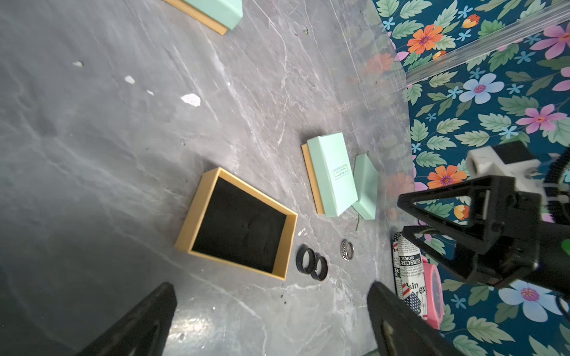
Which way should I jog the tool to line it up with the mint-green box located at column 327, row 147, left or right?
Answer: right
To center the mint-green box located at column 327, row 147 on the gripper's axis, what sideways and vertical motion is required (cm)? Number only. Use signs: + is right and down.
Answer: (5, -2)
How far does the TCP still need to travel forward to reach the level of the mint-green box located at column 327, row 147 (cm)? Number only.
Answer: 13
